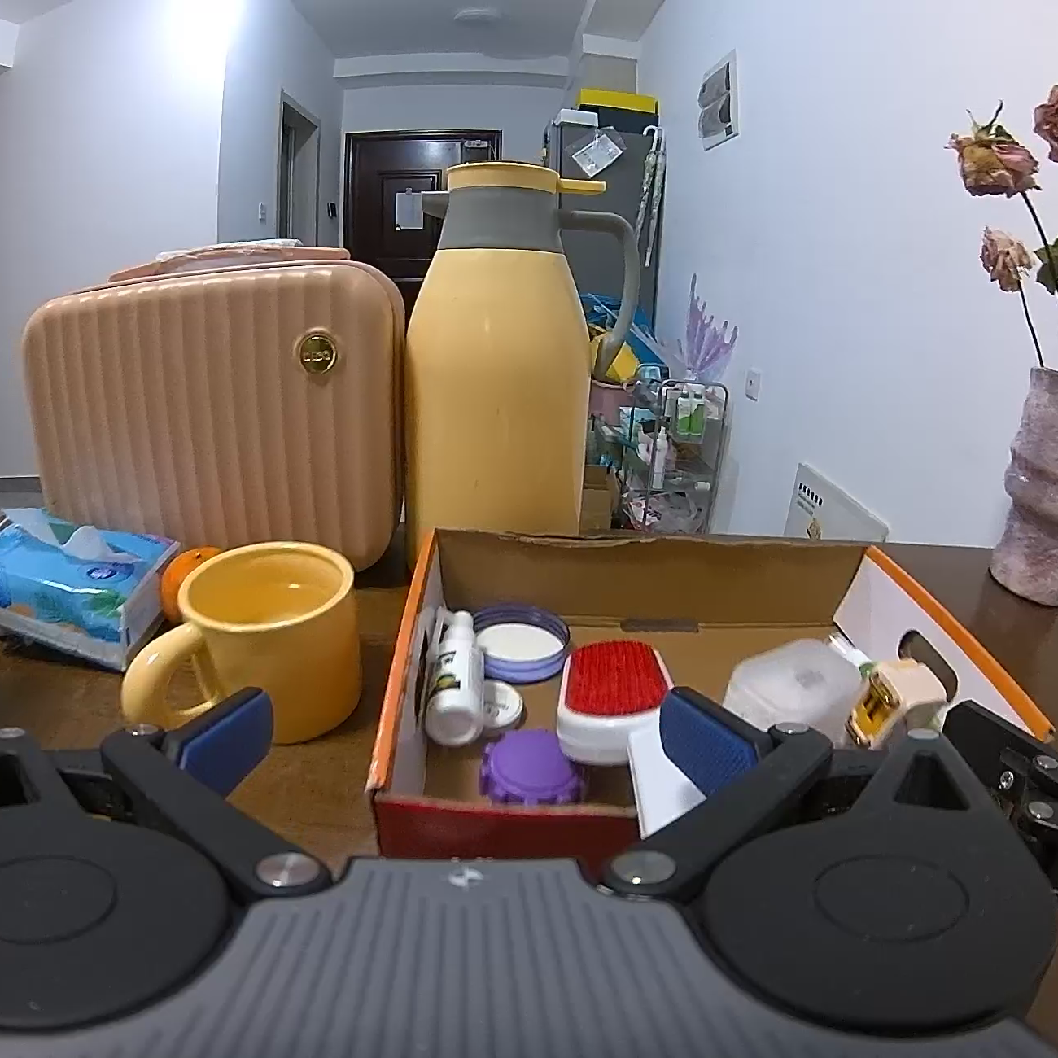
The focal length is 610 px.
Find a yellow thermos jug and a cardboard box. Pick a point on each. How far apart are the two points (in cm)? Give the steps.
Yellow thermos jug: at (500, 361), depth: about 39.0 cm
Cardboard box: at (735, 601), depth: about 40.6 cm
Offset across the image: about 23.4 cm
Depth offset = 40.6 - 39.0 = 1.6 cm
Straight-line distance = sqrt(offset across the image^2 + depth offset^2) = sqrt(23.4^2 + 1.6^2) = 23.5 cm
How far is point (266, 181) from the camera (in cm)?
264.4
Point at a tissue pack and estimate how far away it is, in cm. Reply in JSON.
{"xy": [74, 589], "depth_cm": 32.2}
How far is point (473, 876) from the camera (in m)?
0.06
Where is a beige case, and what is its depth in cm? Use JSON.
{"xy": [187, 413], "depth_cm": 39.3}
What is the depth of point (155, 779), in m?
0.07
